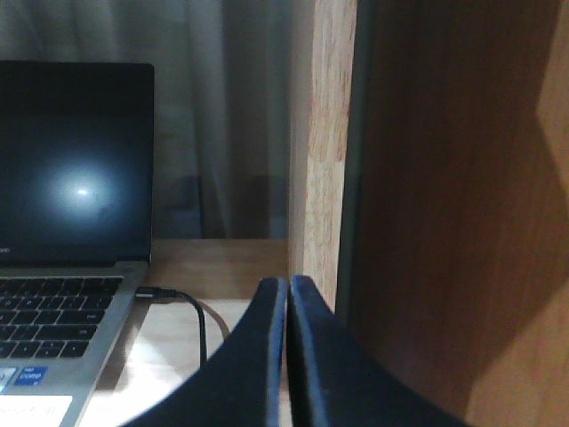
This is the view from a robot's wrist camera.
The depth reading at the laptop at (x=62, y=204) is 0.468 m.
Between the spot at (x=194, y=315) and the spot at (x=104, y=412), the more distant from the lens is the spot at (x=194, y=315).
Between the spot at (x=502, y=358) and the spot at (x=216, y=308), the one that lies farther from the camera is the spot at (x=216, y=308).
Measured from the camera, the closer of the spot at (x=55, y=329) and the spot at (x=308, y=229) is the spot at (x=308, y=229).
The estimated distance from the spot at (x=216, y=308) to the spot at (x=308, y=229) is 0.222 m.
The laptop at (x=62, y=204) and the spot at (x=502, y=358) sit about 0.435 m from each other.
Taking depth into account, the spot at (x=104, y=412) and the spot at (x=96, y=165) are 0.259 m apart.
